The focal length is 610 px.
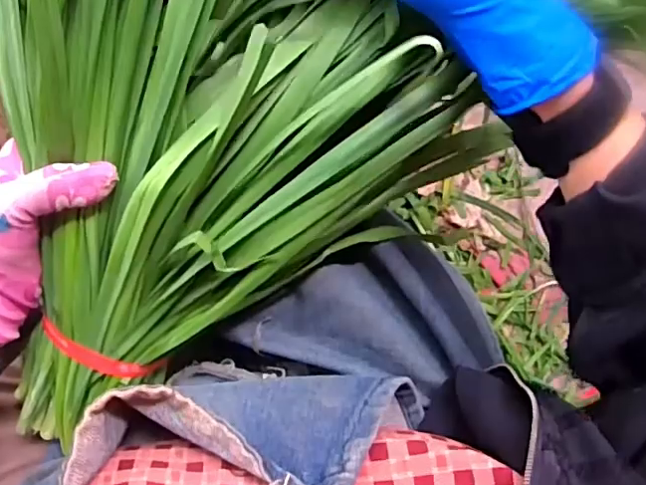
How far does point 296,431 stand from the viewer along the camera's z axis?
0.897 feet

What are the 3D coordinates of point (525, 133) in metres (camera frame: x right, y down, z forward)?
(0.092, -0.045, 0.263)

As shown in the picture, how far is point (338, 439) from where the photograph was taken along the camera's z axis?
26.6cm

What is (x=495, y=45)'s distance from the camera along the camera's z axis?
0.769ft

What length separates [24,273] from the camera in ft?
0.952

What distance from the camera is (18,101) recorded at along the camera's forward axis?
0.267m

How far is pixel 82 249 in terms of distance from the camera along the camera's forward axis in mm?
292

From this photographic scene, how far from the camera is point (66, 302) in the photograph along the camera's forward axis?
0.303m

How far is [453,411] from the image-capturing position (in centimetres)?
33.1

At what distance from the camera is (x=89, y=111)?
268 mm
